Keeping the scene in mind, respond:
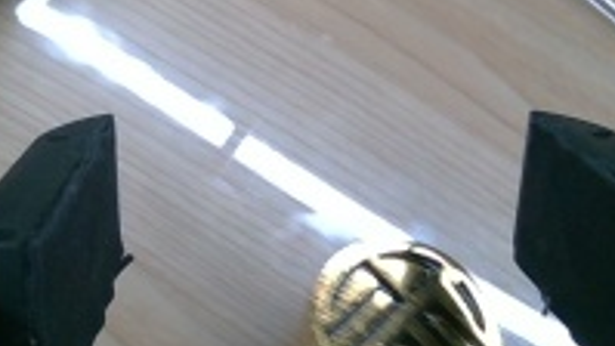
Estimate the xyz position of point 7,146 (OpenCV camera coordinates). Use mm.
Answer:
(-68, -6, 148)

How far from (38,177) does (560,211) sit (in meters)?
0.07

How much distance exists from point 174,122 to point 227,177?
19 millimetres

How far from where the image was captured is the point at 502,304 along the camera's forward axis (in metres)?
0.15

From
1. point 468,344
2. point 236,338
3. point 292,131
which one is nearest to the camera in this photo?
point 468,344

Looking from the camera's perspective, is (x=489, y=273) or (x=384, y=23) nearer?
(x=489, y=273)

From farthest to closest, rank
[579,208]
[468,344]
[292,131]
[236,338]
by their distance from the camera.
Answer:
[292,131] > [236,338] > [468,344] > [579,208]

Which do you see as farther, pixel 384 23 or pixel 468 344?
pixel 384 23

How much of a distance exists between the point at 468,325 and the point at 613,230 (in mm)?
42

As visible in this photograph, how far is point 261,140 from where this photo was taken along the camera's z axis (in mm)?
160

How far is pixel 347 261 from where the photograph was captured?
0.12 metres

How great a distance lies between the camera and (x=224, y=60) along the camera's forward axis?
6.59 inches

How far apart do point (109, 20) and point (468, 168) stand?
97mm

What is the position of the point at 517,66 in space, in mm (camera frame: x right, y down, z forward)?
(56, -29, 182)

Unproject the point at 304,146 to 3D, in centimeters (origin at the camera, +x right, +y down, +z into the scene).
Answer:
(-0.1, -0.6, 16.1)

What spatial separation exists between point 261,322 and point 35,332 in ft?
0.26

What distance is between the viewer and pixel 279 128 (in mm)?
162

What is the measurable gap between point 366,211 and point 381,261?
3.8 cm

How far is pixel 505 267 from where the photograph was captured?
0.517 feet

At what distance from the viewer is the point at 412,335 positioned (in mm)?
116

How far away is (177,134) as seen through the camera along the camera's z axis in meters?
0.16

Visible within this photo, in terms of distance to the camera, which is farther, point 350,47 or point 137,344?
point 350,47

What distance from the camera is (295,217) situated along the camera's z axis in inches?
6.03
